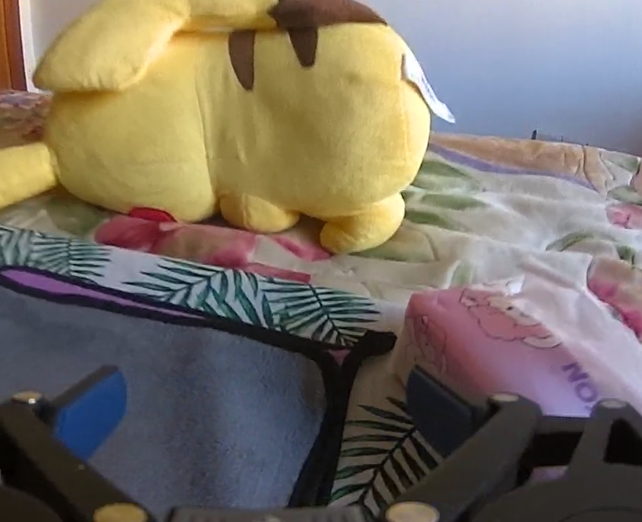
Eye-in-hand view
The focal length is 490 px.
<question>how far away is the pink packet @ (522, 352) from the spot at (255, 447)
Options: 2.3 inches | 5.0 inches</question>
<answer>5.0 inches</answer>
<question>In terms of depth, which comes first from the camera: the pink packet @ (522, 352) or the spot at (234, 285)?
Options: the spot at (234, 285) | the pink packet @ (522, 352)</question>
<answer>the pink packet @ (522, 352)</answer>
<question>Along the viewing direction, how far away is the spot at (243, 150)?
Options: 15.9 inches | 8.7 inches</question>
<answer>15.9 inches</answer>
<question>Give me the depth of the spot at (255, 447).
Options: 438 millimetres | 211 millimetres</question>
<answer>211 millimetres</answer>
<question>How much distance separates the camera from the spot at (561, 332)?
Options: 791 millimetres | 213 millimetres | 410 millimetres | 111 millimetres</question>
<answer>213 millimetres</answer>
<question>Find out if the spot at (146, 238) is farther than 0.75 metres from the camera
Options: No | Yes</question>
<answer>No</answer>
